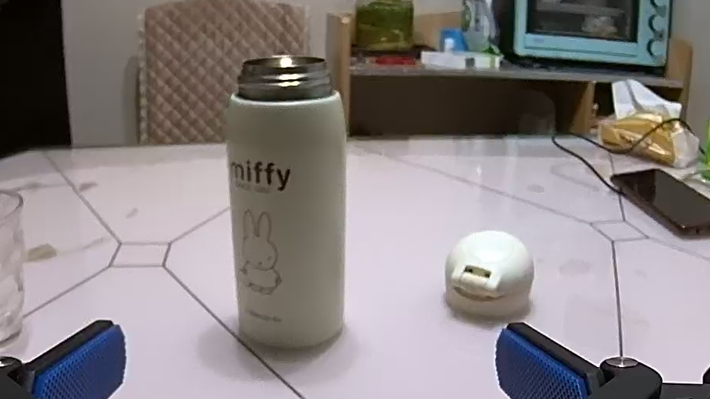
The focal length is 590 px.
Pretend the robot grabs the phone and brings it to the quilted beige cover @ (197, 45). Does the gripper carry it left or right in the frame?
left
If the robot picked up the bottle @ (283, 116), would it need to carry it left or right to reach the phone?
right
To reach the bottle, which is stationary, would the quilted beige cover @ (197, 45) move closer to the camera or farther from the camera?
closer
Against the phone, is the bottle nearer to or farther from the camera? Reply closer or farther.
closer
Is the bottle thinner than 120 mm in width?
yes
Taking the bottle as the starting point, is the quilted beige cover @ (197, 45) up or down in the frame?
up
